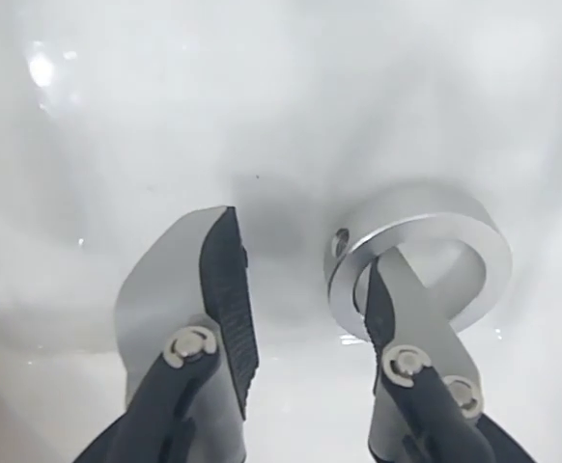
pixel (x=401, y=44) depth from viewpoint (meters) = 0.103
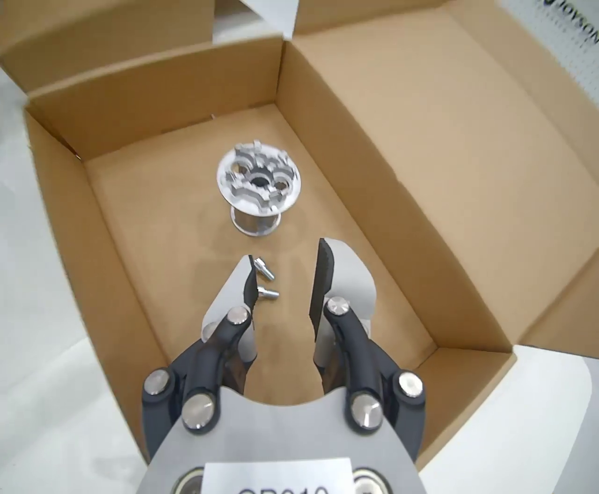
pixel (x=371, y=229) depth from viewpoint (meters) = 0.202
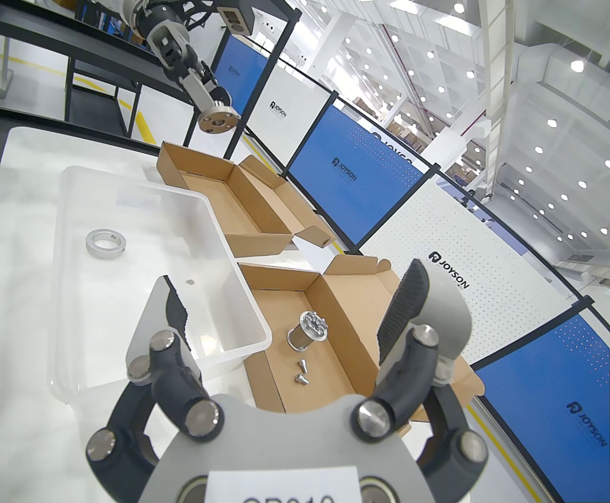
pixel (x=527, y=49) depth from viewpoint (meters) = 2.842
